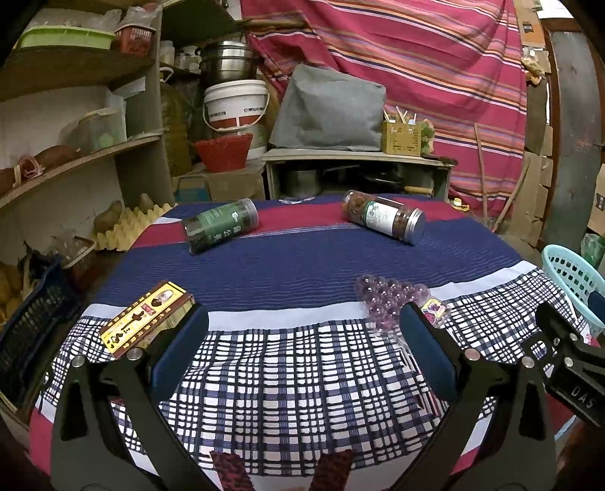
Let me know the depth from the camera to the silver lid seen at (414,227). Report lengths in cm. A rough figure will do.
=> 33
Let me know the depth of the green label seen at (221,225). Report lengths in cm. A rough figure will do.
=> 36
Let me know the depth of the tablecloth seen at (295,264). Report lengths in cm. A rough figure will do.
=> 32
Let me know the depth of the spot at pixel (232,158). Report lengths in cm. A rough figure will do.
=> 79
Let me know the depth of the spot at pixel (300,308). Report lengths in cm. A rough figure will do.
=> 25
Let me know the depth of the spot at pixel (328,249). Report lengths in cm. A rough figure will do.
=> 35
